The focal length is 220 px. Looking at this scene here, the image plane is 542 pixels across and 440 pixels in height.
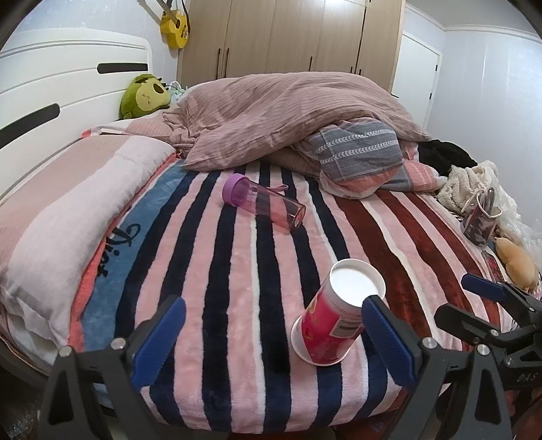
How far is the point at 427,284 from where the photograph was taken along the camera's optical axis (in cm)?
32.6

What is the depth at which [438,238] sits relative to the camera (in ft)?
1.48

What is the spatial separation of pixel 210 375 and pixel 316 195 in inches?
18.79

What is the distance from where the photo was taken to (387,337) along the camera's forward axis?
77 millimetres

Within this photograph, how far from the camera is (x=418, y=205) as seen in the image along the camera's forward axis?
0.60 m

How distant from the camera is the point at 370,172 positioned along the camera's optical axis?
52.7 cm

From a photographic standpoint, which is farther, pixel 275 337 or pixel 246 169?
pixel 246 169

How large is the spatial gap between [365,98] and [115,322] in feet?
2.90

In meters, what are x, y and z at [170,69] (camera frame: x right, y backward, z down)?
(-0.906, -1.506, -1.377)

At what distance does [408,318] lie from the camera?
0.27m

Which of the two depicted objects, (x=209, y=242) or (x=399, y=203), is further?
(x=399, y=203)

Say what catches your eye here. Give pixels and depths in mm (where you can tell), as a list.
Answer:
- pink paper cup [332,321]: 178 mm
- printed cup [480,221]
- purple-lidded clear bottle [264,203]
- rumpled duvet [293,120]: 581 mm
- folded grey blanket [361,152]: 525 mm
- pillow [59,213]

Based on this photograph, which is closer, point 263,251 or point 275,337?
point 275,337

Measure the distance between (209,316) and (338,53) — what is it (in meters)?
2.28

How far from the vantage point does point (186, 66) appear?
1630 mm

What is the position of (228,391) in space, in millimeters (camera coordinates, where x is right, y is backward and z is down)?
(-49, -191, 193)

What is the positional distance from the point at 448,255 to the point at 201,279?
21.18 inches

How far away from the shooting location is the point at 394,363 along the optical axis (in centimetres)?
6.5
